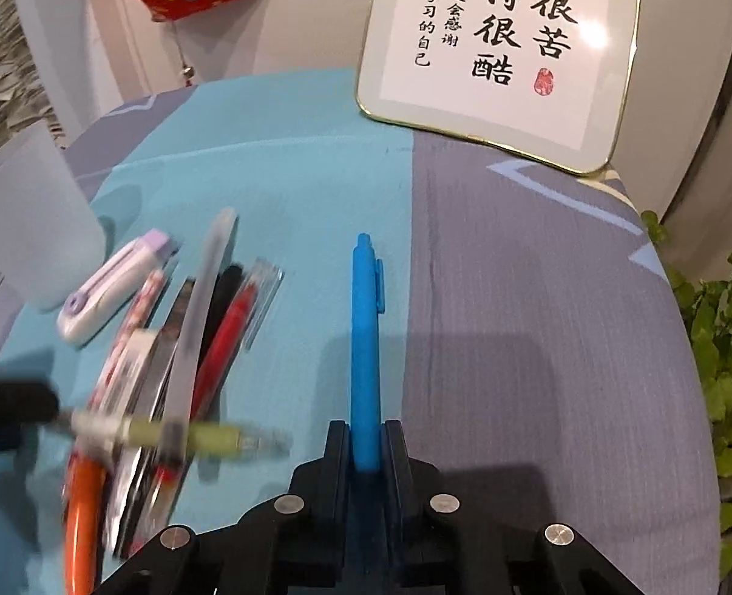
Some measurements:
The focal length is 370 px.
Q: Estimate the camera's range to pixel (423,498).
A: Approximately 8.1 cm.
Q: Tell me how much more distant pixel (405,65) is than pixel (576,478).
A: Around 12.8 cm, I think.
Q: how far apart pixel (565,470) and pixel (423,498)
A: ~6.9 cm
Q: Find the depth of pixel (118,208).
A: 22.7 cm, roughly.
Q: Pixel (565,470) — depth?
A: Pixel (565,470) sits about 11.2 cm away.
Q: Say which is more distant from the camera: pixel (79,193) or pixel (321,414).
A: Pixel (79,193) is the more distant one.
